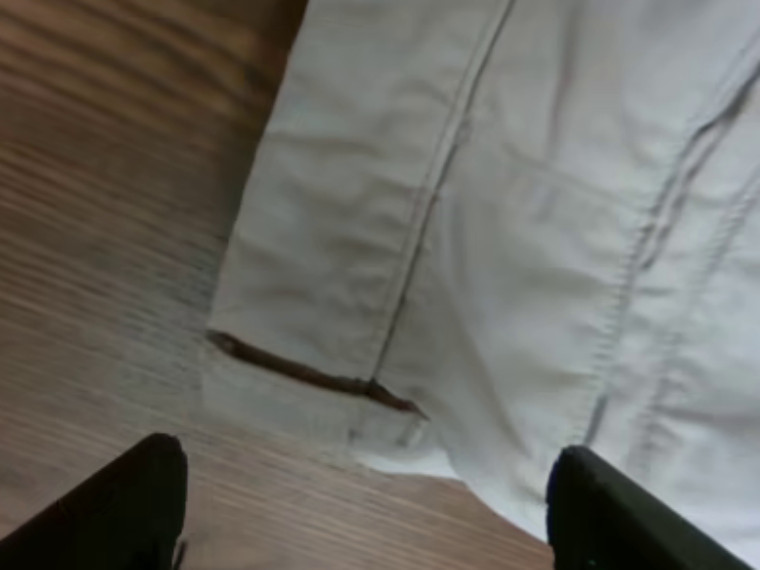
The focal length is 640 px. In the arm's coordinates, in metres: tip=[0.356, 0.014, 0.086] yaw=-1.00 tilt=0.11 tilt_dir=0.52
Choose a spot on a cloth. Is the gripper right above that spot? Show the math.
Cloth: at (614, 225)
Going straight down, the gripper lands at: (368, 267)
Gap right in the image ≈ 0.065 m
Gap up in the image ≈ 0.013 m
Image right, in the arm's axes = (cos(yaw), sin(yaw)) = (cos(-1.00), sin(-1.00)) = (0.540, -0.841)
Image up, in the arm's axes = (-sin(yaw), cos(yaw)) = (0.841, 0.540)
Move = gap right · image right + gap up · image up = 0.065 · (0.540, -0.841) + 0.013 · (0.841, 0.540) = (0.046, -0.048) m
New position = tip + move = (0.356, 0.014) + (0.046, -0.048) = (0.402, -0.034) m
Distance to move = √(0.046² + (-0.048)²) = 0.066 m
Lined up (within 0.02 m)? 0.066 ≥ 0.02, so no
